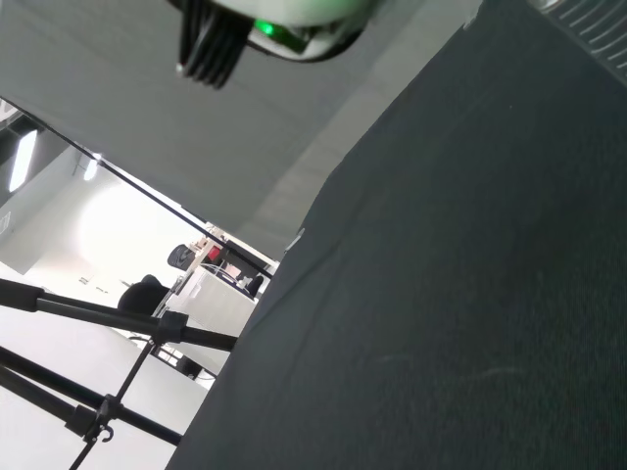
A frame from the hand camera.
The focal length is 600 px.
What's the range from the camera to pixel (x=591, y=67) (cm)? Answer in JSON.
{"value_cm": 29.3}
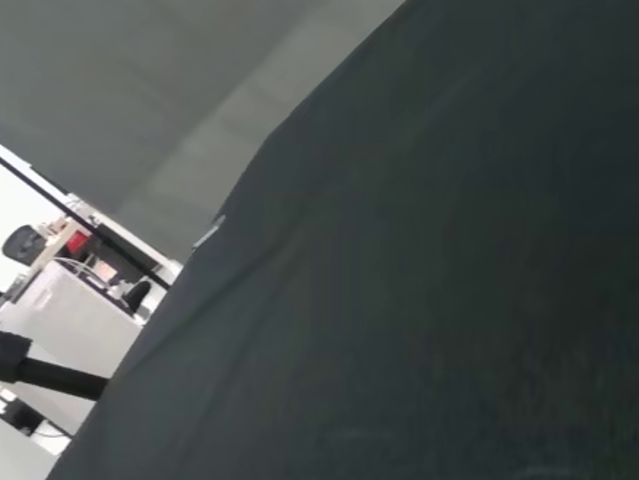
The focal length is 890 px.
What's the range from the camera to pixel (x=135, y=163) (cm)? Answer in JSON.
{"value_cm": 208.2}
